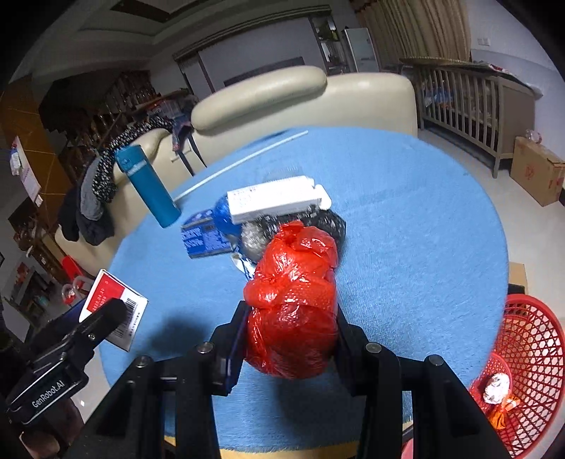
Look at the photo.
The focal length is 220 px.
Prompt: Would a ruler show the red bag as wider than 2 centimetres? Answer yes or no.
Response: Yes

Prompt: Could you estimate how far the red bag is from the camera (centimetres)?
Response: 9.1 centimetres

